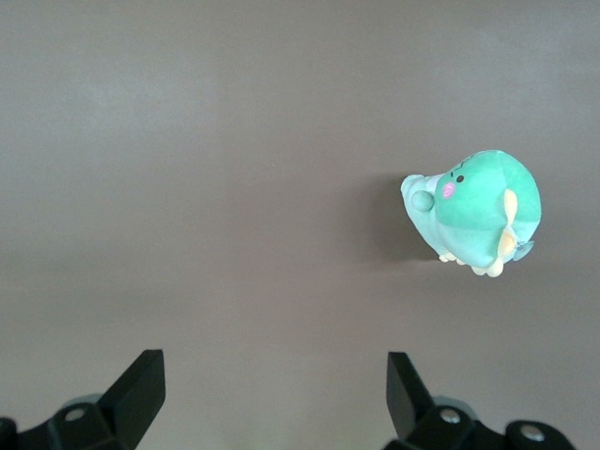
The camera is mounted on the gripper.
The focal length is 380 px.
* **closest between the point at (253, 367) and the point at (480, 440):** The point at (480, 440).
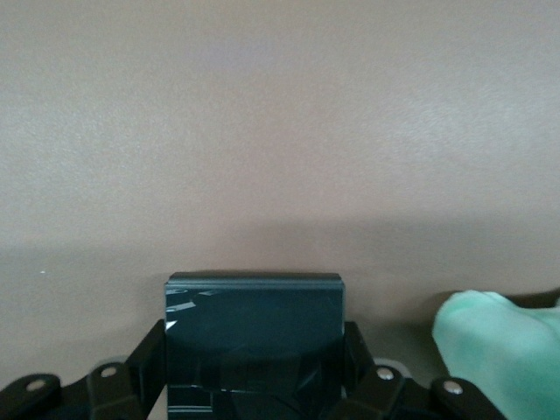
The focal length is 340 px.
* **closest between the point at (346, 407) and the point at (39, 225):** The point at (346, 407).
